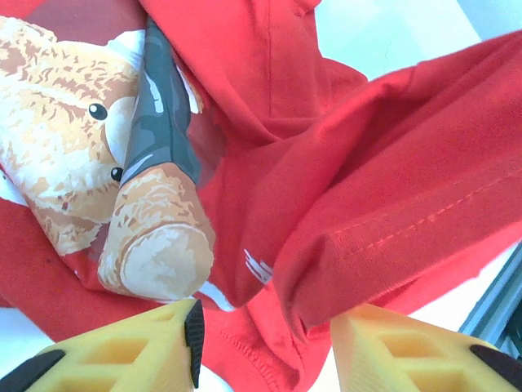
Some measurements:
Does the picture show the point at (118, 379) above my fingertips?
no
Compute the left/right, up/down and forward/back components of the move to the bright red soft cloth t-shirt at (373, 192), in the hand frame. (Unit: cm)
3.0 cm to the right, 3.4 cm up, 1.2 cm forward
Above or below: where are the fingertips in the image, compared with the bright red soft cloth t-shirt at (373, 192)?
below
